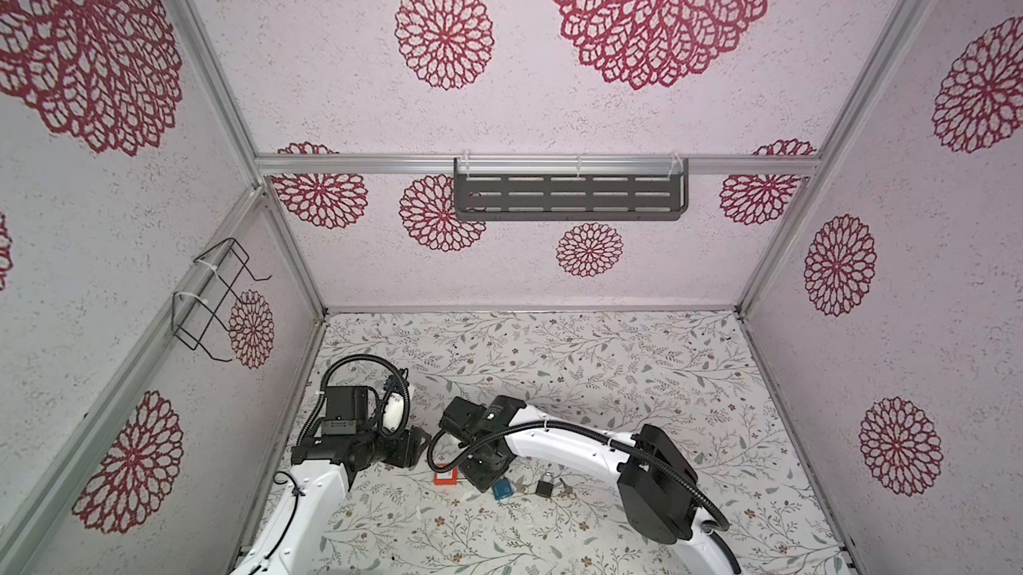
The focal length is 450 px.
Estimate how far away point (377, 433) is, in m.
0.722
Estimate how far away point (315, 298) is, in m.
1.215
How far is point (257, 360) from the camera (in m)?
0.988
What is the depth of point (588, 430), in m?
0.591
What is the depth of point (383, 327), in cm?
119.8
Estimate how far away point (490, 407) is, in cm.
68.1
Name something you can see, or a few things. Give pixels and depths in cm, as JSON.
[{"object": "black small padlock", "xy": [545, 490], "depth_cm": 91.5}]
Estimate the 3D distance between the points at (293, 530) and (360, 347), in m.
0.729
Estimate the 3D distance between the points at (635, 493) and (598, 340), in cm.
69.3
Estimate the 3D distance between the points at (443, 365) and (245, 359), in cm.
42.7
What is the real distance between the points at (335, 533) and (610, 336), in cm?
78.2
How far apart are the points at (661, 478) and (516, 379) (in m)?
0.557
